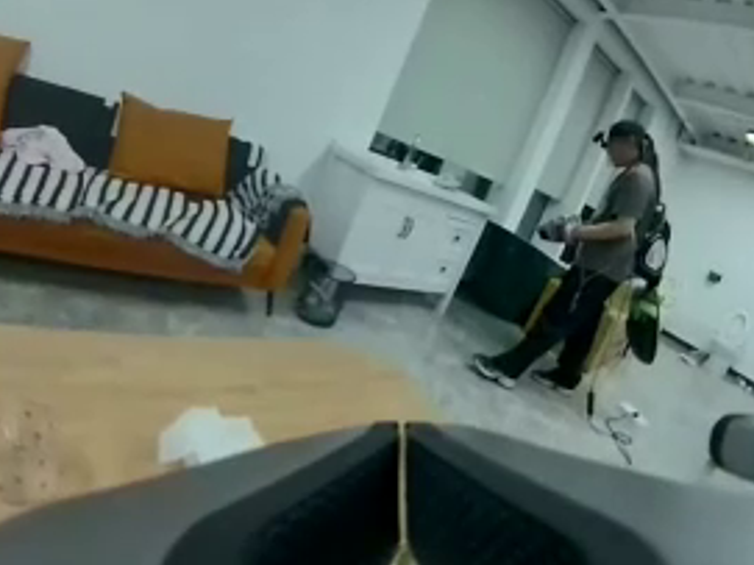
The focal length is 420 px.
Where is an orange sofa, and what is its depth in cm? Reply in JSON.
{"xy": [90, 243], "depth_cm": 123.2}
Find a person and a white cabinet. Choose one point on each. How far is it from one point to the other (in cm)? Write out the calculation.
Person: at (591, 263), depth ≈ 218.4 cm
White cabinet: at (396, 240), depth ≈ 230.5 cm
Gap across the image ≈ 107.3 cm
Depth gap = 230.5 − 218.4 = 12.1 cm
Total distance = √(gap across the image² + depth gap²) = √(107.3² + 12.1²) = 108.0 cm
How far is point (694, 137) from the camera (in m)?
4.947
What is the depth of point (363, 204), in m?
2.085
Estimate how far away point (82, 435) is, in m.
0.435
